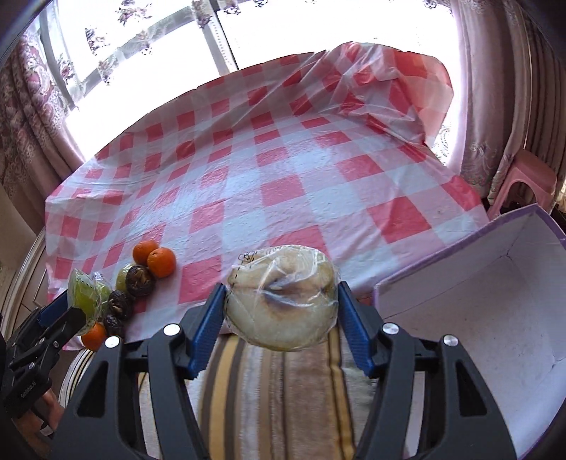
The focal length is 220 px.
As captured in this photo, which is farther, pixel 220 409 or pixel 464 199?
pixel 464 199

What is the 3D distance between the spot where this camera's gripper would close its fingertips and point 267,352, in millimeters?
67

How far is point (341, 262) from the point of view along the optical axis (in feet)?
0.639

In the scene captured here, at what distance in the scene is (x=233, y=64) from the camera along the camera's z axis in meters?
0.551

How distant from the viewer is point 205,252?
0.836 feet

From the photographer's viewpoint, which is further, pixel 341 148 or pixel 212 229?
pixel 341 148

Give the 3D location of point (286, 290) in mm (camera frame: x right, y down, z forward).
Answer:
(2, 29, 108)

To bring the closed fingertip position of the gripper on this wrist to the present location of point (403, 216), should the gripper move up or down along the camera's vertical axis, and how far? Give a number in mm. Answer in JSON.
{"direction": "up", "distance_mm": 54}

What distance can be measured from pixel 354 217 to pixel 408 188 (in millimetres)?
86

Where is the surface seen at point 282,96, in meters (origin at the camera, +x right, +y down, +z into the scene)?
(0.002, -0.366, 0.505)

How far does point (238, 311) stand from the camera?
10.7cm

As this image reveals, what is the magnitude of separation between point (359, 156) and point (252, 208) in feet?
0.587

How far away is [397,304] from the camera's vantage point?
0.536ft

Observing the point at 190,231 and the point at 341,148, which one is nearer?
the point at 190,231

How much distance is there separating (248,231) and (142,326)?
7.03 inches

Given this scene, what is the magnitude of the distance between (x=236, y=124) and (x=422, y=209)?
51.1cm

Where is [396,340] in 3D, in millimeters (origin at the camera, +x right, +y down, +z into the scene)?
(43, 40, 66)

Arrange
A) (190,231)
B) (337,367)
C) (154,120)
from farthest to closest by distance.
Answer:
(154,120) > (190,231) > (337,367)

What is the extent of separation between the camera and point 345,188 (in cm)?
26.3

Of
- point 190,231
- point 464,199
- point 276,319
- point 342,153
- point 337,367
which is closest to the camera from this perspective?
point 276,319

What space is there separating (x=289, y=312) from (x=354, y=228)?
14.1 centimetres

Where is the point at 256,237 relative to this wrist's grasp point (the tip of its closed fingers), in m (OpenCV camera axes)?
(-0.031, -0.032, 0.119)

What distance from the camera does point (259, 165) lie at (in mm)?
364

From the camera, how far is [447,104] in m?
0.253

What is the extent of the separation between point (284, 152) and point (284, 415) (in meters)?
0.378

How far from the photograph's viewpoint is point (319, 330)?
0.101 metres

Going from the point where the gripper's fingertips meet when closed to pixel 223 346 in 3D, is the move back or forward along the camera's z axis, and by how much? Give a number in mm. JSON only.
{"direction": "forward", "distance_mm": 40}
